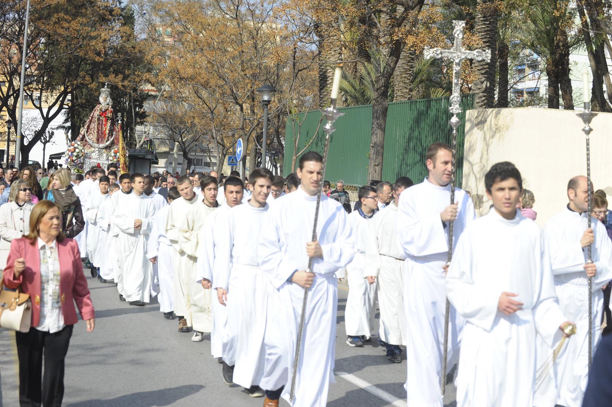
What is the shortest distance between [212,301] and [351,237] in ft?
8.08

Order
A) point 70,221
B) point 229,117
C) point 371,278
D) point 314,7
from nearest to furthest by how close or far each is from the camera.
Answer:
point 371,278
point 70,221
point 314,7
point 229,117

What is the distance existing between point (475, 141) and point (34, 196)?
30.3ft

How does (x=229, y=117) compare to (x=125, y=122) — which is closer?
(x=229, y=117)

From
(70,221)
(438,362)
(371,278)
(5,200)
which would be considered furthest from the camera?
(5,200)

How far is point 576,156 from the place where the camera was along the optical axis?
1412 cm

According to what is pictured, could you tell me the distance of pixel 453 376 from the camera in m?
7.25

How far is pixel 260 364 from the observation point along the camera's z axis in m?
6.44

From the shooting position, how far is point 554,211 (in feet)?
46.6

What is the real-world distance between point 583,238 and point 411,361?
67.2 inches

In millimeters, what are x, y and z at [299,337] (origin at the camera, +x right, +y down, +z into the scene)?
(-45, 973, 5602)

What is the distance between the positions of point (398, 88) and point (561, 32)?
528 cm

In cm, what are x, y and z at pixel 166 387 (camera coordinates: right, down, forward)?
(-120, 158, 666)

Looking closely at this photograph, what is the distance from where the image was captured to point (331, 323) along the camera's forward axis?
574 centimetres

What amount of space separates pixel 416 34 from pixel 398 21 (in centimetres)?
49

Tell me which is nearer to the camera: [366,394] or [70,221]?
[366,394]

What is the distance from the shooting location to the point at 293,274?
5750 millimetres

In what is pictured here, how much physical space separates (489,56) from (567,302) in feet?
7.06

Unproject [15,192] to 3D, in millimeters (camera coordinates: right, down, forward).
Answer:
(-3233, -122, 8633)

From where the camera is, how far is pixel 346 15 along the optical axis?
52.2 feet

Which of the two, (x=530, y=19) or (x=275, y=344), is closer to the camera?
(x=275, y=344)

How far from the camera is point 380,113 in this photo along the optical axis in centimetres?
1711

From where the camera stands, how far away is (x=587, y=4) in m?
16.6
